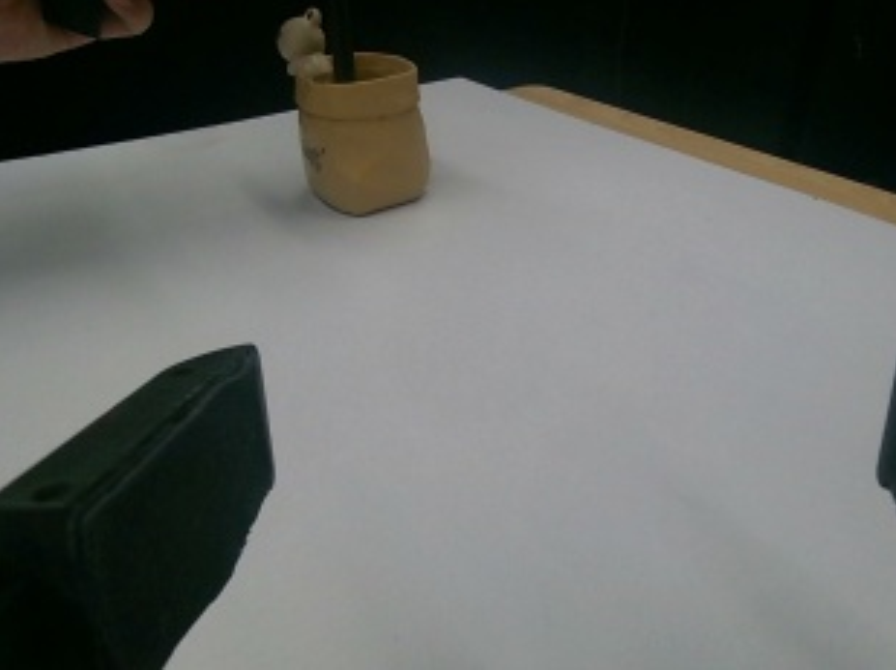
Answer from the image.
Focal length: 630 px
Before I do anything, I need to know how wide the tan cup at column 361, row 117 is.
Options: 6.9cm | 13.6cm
6.9cm

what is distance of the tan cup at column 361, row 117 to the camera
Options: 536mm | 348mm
348mm

